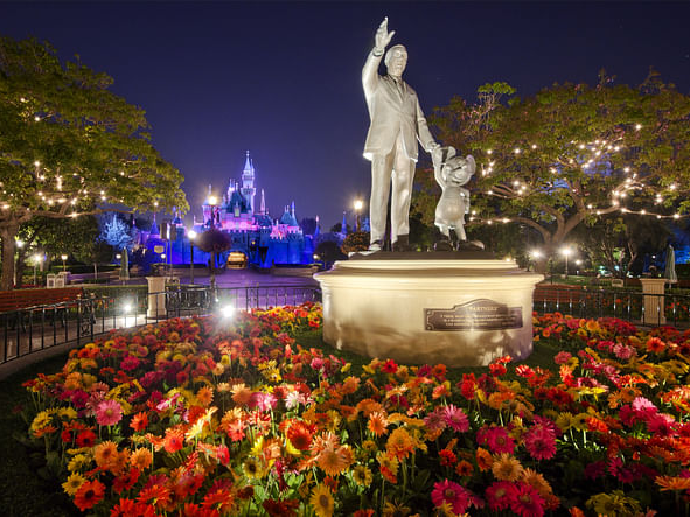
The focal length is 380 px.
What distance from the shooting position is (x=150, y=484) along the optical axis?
2017mm

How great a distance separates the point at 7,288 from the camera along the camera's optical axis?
583 inches

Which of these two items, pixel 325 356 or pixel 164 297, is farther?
pixel 164 297

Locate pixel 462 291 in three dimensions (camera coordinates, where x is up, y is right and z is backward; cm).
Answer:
(-44, 157, -514)

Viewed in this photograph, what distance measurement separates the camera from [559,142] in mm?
15716

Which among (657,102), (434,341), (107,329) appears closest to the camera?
(434,341)

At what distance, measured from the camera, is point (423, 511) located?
2.11 meters

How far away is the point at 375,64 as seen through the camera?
5980mm

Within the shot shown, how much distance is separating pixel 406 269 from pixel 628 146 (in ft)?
51.1

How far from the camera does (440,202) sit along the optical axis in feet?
20.4

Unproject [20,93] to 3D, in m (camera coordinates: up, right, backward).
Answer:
(5.66, -11.16, -13.07)

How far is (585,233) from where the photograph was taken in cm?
3122

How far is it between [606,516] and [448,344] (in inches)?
128

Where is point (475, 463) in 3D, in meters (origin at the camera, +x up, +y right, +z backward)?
(-1.33, 0.84, -2.49)

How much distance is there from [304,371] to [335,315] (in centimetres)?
168

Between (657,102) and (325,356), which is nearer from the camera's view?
(325,356)

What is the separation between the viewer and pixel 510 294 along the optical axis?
5.36 m

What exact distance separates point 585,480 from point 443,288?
2917mm

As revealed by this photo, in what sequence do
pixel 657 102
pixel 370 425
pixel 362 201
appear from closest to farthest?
pixel 370 425, pixel 657 102, pixel 362 201

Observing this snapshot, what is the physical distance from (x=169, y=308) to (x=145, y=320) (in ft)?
3.93

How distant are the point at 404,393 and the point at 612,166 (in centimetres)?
1769

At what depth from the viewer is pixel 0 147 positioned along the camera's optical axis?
12479 millimetres

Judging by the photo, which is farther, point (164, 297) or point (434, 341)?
point (164, 297)
